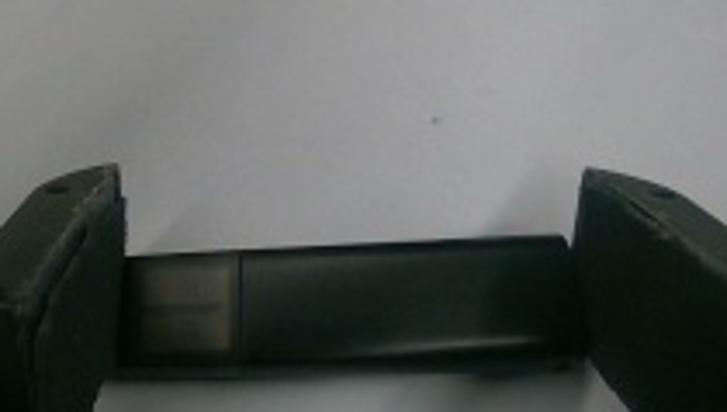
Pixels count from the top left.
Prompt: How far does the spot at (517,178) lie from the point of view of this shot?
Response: 12.5 centimetres.

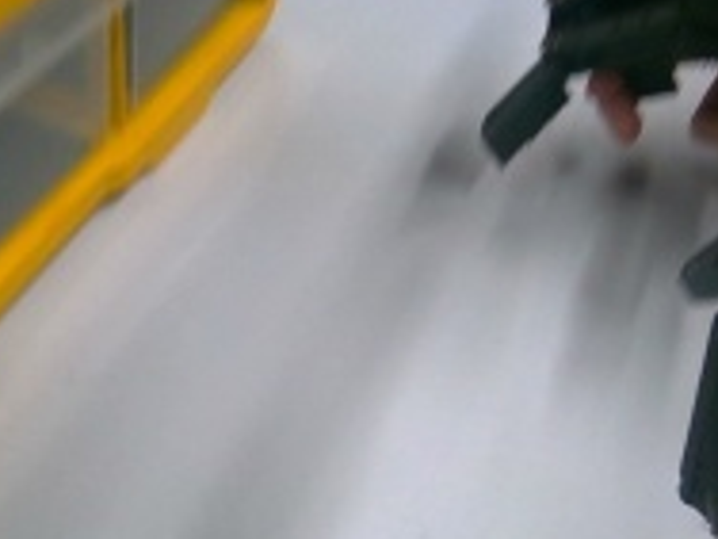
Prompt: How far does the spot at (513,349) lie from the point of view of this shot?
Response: 32.4 centimetres.

